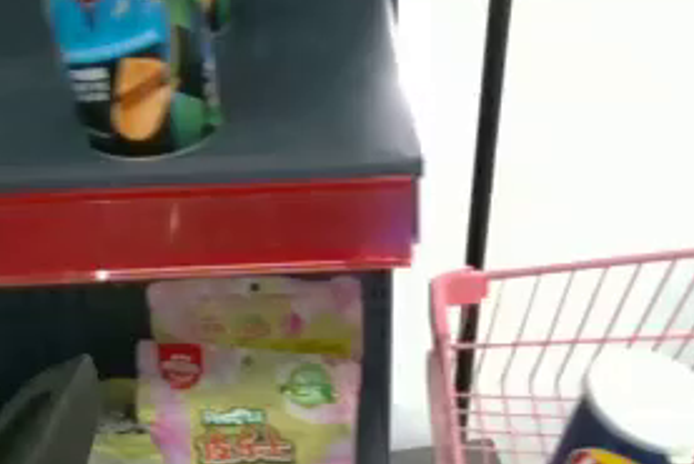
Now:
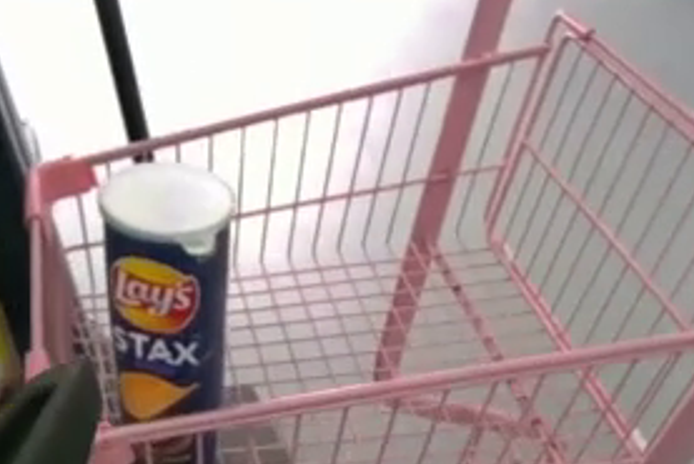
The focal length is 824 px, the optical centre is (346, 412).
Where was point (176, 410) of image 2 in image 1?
out of view
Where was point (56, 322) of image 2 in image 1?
[458, 449]
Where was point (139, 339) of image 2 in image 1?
out of view
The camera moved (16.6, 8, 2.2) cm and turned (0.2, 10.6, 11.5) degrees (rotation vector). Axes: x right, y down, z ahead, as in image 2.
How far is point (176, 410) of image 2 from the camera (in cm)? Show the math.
In image 1: out of view, so can't triangulate
Depth: about 49.0 cm
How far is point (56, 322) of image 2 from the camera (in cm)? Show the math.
In image 1: (458, 449)
Lens distortion: small
Corrected for the turn = (458, 449) rotated by (-0.2, -10.6, -11.5) degrees = (311, 444)
Disparity in x = 311 - 56 = 255 px
Pixels from centre = 311 - 346 = -35 px
Depth = (focal length * move right - pixels from centre * move ahead) / disparity = (824 * 16.6 - (-35) * 2.2) / 255 = (13678.4 - (-77)) / 255 = 13755.4 / 255 = 53.9 cm
